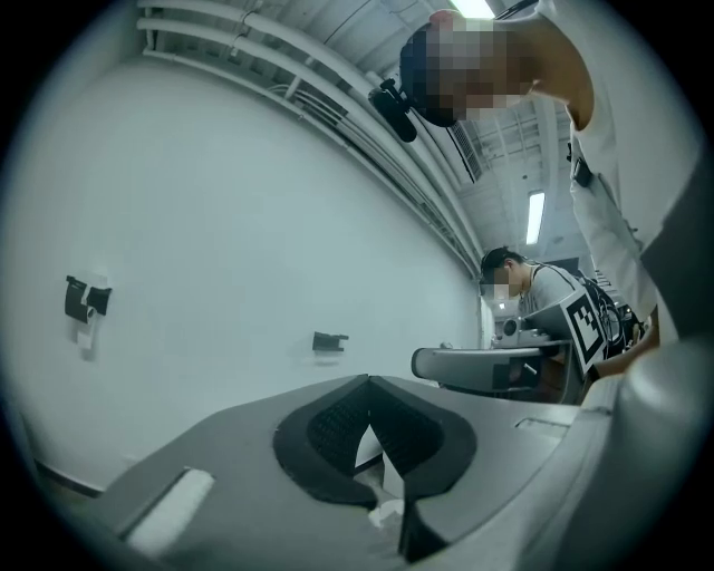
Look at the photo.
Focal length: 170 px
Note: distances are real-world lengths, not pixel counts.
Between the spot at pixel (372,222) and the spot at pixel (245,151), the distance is 0.99 meters.
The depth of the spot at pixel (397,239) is 1.52 meters.
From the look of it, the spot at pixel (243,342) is 0.62 meters from the camera.
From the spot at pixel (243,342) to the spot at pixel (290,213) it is 0.69 meters.
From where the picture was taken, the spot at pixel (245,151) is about 0.67 meters away.
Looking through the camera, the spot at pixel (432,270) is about 1.98 meters away.
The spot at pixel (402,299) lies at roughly 1.44 meters from the camera.
